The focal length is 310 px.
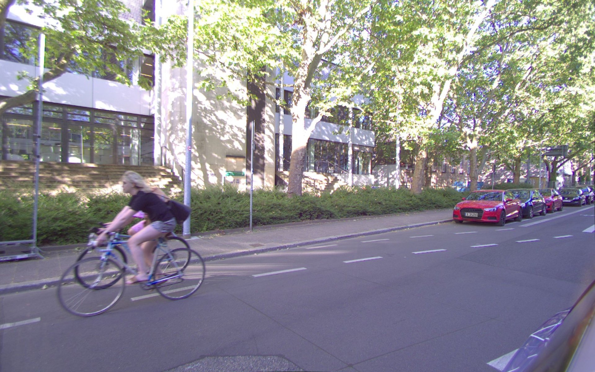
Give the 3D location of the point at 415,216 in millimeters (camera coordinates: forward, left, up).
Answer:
(13854, -5494, -1491)

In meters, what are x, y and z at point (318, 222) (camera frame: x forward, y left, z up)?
(11.02, -0.89, -1.39)

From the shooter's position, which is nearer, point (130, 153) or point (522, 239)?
point (522, 239)

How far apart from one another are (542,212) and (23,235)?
2277 cm

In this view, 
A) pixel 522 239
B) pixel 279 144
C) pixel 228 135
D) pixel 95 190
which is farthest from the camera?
pixel 279 144

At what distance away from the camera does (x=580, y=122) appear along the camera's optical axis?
26.8 m

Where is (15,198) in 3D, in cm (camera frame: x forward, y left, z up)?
(702, 633, -35)

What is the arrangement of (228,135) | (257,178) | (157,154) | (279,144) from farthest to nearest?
1. (279,144)
2. (257,178)
3. (228,135)
4. (157,154)

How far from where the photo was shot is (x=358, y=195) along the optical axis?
46.5 feet

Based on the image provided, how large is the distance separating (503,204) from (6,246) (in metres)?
15.0

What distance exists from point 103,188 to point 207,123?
6305 mm

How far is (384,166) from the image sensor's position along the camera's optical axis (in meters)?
44.2

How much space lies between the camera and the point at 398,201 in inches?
595

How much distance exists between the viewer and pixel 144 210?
3671 mm

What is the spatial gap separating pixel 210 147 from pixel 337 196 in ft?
25.7

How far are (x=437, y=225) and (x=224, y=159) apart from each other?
1150cm

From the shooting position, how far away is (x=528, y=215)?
1566cm

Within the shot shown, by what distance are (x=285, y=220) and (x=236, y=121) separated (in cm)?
961

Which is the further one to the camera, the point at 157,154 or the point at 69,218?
the point at 157,154

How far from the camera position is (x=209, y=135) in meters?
17.0

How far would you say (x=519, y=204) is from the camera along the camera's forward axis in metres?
13.4

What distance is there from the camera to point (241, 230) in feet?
30.1

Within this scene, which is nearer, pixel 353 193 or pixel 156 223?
pixel 156 223
